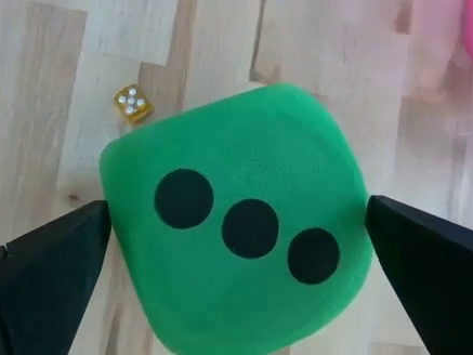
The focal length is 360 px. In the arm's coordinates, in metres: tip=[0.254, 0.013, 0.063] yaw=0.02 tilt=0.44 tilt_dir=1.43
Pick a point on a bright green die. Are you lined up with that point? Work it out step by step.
Bright green die: at (237, 226)
Spot straight below the gripper: (248, 218)
Gap right in the picture ≈ -0.004 m
Gap up in the picture ≈ -0.002 m
Picture right, in the arm's axes = (cos(yaw), sin(yaw)) = (cos(0.02), sin(0.02)) = (1.000, 0.020)
Picture up, in the arm's axes = (-sin(yaw), cos(yaw)) = (-0.020, 1.000)
Move = gap right * picture right + gap up * picture up = -0.004 * (1.000, 0.020) + (-0.002) * (-0.020, 1.000) = (-0.004, -0.002) m
New position = tip + move = (0.254, 0.013) + (-0.004, -0.002) = (0.250, 0.011) m
Length of the move = sqrt((-0.004)^2 + (-0.002)^2) = 0.004 m
Lined up (within 0.02 m)? 0.004 < 0.02, so yes
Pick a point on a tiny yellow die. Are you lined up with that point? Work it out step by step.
Tiny yellow die: at (130, 103)
Spot straight below the gripper: (248, 218)
Gap right in the picture ≈ -0.046 m
Gap up in the picture ≈ 0.049 m
Picture right, in the arm's axes = (cos(yaw), sin(yaw)) = (cos(0.02), sin(0.02)) = (1.000, 0.020)
Picture up, in the arm's axes = (-sin(yaw), cos(yaw)) = (-0.020, 1.000)
Move = gap right * picture right + gap up * picture up = -0.046 * (1.000, 0.020) + 0.049 * (-0.020, 1.000) = (-0.047, 0.048) m
New position = tip + move = (0.254, 0.013) + (-0.047, 0.048) = (0.207, 0.061) m
Length of the move = sqrt((-0.047)^2 + 0.048^2) = 0.067 m
Lined up (within 0.02 m)? 0.067 >= 0.02, so no
